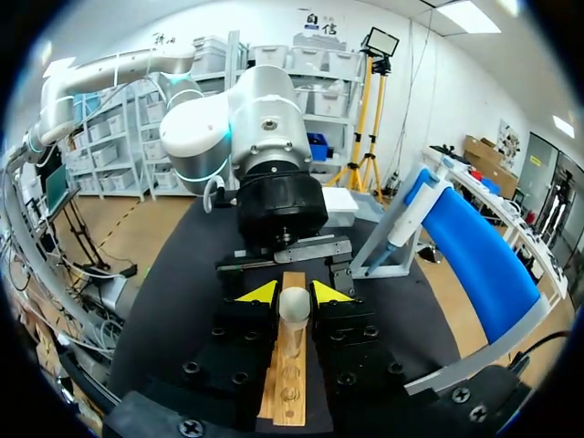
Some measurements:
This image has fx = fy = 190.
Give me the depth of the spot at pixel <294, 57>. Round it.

128 cm from the camera.

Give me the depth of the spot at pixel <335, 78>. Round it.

136 cm from the camera.

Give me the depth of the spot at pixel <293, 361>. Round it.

18 cm from the camera.

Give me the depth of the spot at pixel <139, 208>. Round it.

183 cm from the camera.

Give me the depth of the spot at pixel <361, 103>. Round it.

138 cm from the camera.

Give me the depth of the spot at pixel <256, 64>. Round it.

129 cm from the camera.

